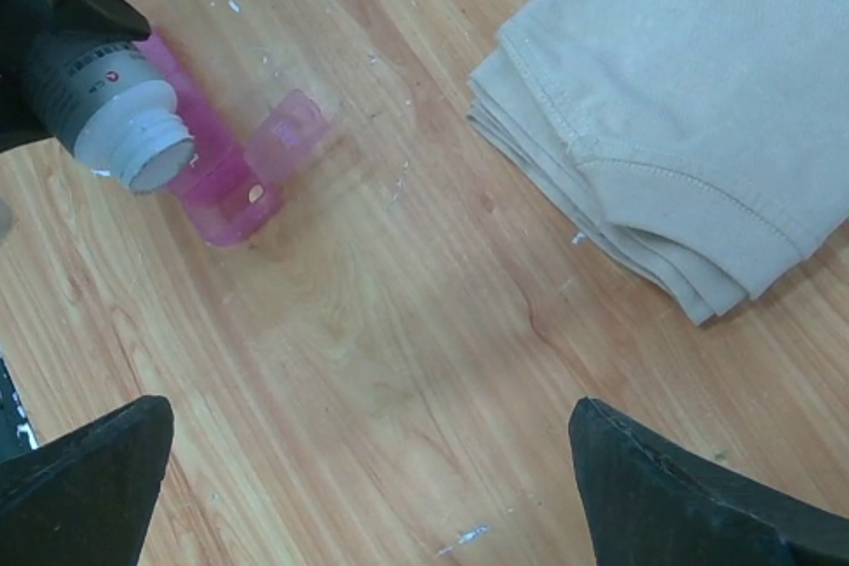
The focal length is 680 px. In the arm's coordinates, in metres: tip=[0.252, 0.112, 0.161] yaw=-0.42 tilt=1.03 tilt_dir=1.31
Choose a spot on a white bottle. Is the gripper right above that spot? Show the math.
White bottle: at (95, 93)
Where the gripper would land: (472, 422)
Offset right in the picture ~ -0.132 m
Offset up in the picture ~ 0.125 m
Picture right, in the arm's axes = (cos(yaw), sin(yaw)) = (cos(-0.42), sin(-0.42)) = (0.913, -0.408)
Picture up, in the arm's axes = (-sin(yaw), cos(yaw)) = (0.408, 0.913)
Move = offset right * picture right + offset up * picture up = -0.132 * (0.913, -0.408) + 0.125 * (0.408, 0.913) = (-0.070, 0.168) m
Goal = tip + move = (0.252, 0.112) + (-0.070, 0.168) = (0.182, 0.280) m
Distance to move = sqrt((-0.070)**2 + 0.168**2) = 0.182 m
Lined up (within 0.02 m)? 0.182 >= 0.02, so no
